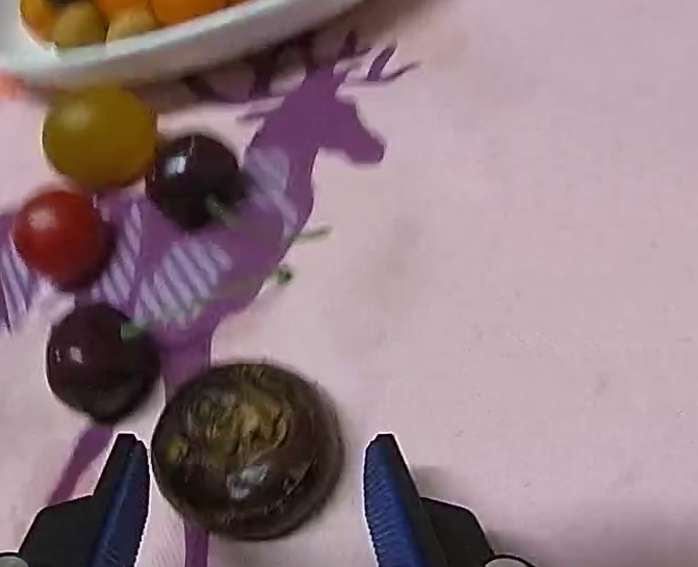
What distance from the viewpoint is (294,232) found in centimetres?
18.7

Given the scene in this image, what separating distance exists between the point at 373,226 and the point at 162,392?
75 millimetres

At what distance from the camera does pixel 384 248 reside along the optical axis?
0.177 metres

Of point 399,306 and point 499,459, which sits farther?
point 399,306

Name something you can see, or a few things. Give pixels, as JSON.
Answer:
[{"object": "flat dark brown water chestnut", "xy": [248, 463]}]

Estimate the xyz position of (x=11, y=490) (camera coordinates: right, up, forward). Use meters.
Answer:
(-0.091, -0.057, 0.151)

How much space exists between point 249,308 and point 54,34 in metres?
0.180

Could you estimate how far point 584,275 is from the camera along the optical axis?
0.521 feet

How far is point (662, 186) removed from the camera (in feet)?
0.555

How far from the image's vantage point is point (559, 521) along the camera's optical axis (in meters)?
0.124

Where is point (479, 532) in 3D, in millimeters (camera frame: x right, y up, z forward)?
(20, -36, 88)

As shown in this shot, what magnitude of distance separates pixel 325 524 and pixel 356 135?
125 millimetres

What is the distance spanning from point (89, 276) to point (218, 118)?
0.253 ft

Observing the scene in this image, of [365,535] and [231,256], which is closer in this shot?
[365,535]

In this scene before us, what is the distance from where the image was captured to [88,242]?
0.606 feet

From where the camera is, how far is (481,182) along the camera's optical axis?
7.24 inches

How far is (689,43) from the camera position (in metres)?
0.202

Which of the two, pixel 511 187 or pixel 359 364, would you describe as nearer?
pixel 359 364
